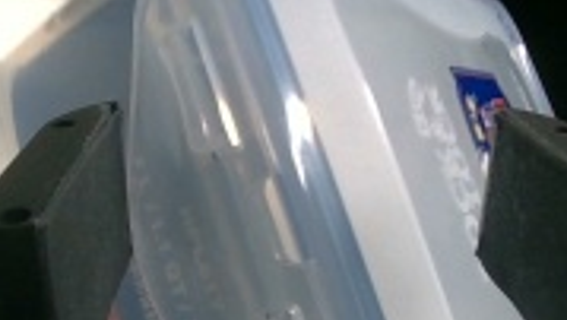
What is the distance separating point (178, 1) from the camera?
102 millimetres

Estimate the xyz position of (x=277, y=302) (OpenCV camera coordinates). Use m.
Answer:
(-0.001, 0.018, 0.085)

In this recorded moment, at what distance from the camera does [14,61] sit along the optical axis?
0.468 ft

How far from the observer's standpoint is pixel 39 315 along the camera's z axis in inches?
2.59

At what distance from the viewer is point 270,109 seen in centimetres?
8.8

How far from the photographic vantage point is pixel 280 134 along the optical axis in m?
0.087

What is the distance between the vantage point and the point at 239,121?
89mm

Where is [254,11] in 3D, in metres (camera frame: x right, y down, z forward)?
(-0.004, -0.021, 0.099)

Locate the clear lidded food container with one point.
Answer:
(337,156)

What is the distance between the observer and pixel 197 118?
92 mm

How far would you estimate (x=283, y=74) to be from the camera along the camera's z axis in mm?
92
